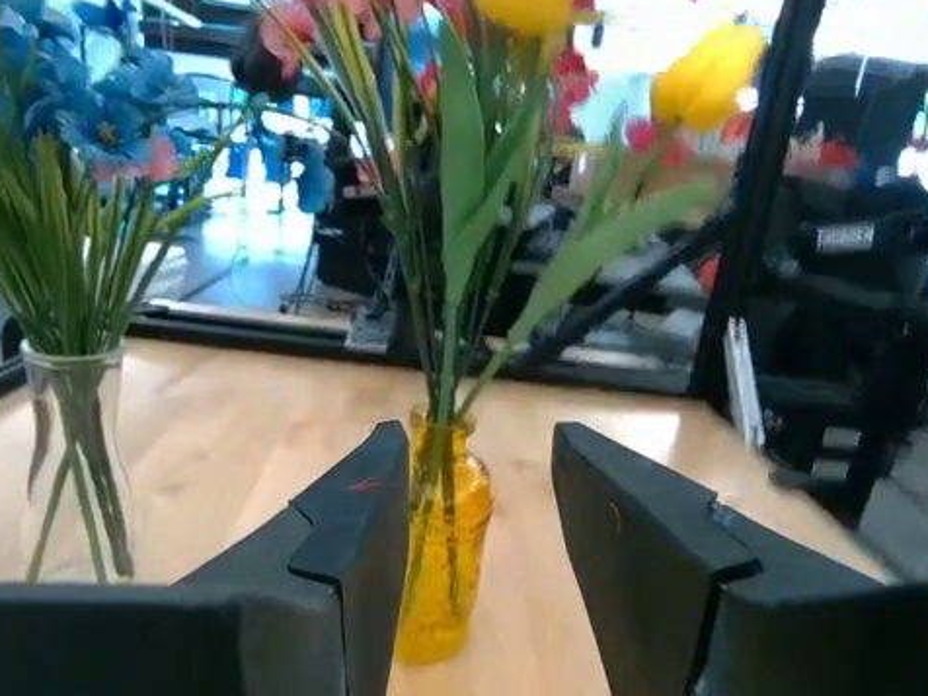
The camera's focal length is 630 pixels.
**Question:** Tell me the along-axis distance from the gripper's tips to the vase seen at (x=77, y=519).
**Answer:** 17.4 cm

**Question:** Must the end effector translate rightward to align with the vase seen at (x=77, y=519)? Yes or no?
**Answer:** No

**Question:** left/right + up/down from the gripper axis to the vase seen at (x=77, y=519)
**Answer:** 18.7 cm left, then 13.4 cm down

